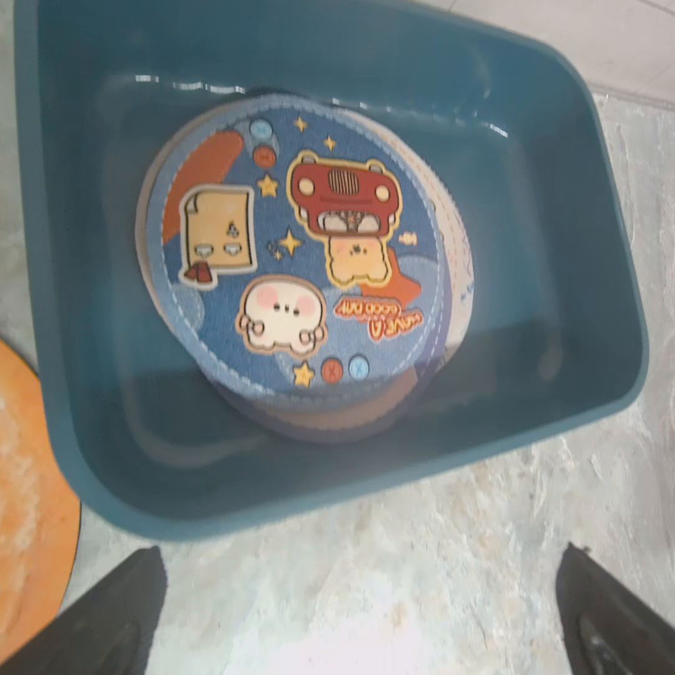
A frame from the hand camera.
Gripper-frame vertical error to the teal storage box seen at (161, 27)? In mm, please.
The gripper should go 118 millimeters up.
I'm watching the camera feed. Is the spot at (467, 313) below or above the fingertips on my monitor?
In the 2D image, the spot at (467, 313) is above the fingertips.
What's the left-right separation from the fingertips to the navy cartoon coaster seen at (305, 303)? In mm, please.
35 millimeters left.
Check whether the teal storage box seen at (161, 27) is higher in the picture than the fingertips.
Yes.
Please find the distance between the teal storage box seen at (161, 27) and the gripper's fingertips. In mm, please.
My estimate: 258 millimeters.
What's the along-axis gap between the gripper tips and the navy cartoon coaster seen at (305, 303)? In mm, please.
Approx. 155 millimeters.
